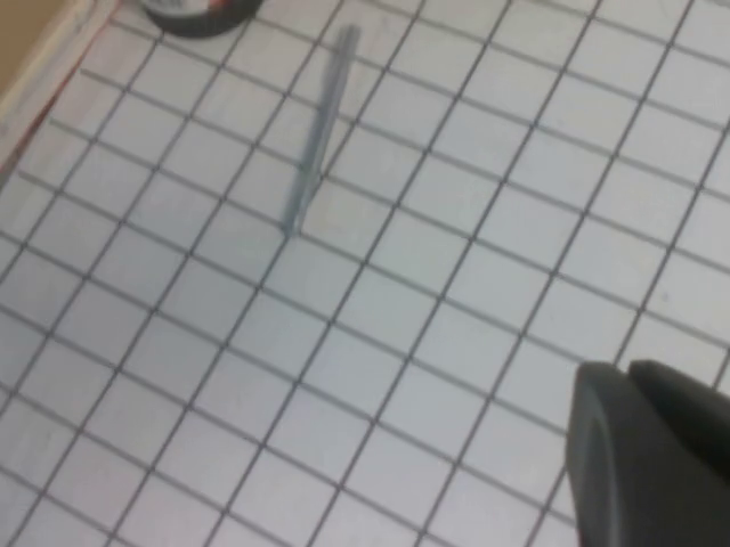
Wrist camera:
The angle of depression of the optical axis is 73°.
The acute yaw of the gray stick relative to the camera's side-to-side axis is 75°.
